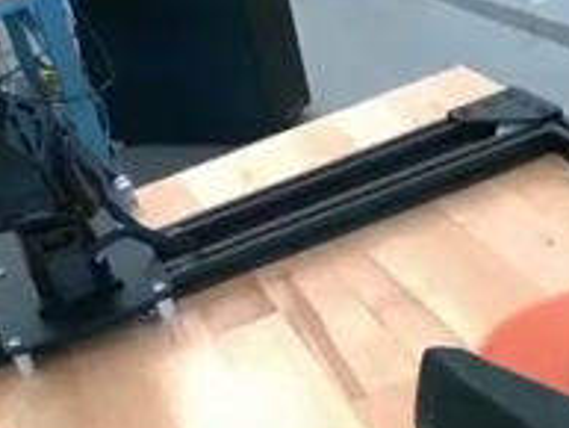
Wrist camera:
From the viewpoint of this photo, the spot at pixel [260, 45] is 98.7 inches away.
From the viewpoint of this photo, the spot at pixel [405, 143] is 29.3 inches away.
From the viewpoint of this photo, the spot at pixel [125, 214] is 26.4 inches away.
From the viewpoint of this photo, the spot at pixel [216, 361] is 23.4 inches away.
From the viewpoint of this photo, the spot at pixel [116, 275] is 25.7 inches away.
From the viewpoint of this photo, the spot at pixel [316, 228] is 26.9 inches away.
